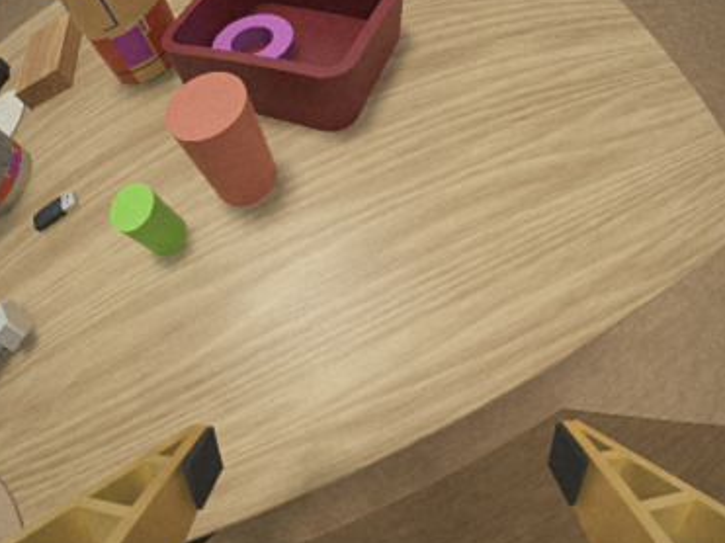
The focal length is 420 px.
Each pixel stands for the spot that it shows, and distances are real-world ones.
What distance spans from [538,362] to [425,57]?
9.13 inches

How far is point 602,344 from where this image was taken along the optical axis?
97.2 centimetres

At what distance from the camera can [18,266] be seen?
0.818 ft

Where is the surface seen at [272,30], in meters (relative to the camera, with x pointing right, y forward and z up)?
(-0.067, 0.268, 0.179)

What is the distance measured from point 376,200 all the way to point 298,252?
2.27 inches

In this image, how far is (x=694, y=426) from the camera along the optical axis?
0.448m

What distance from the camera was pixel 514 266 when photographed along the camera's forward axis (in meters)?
0.244

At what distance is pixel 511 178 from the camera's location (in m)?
0.259

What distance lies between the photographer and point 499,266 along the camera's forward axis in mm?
244

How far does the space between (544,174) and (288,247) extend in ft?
0.576

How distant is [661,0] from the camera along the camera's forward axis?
1381mm

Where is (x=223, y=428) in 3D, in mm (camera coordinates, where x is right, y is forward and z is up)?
(-82, 221, -90)

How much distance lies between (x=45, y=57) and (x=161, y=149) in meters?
0.185

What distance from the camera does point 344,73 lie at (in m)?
0.215
